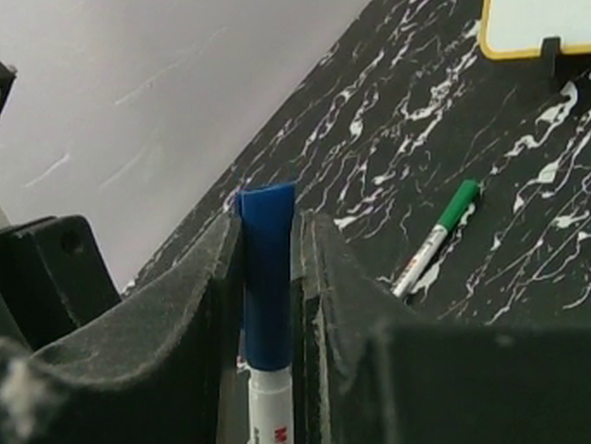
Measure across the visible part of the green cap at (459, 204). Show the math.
True size ≈ 3.9 cm
Edges: (445, 227), (475, 182)
Apparent size = √((475 − 445)² + (227 − 182)²) = 54 px
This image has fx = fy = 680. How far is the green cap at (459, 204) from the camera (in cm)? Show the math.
Distance from the camera = focal length × true size ÷ apparent size = 680 × 3.9 ÷ 54 = 49.1 cm
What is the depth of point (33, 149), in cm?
71.7
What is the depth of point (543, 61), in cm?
49.5
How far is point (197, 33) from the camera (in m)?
0.797
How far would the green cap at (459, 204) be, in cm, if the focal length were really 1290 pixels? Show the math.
Distance from the camera = focal length × true size ÷ apparent size = 1290 × 3.9 ÷ 54 = 93.2 cm
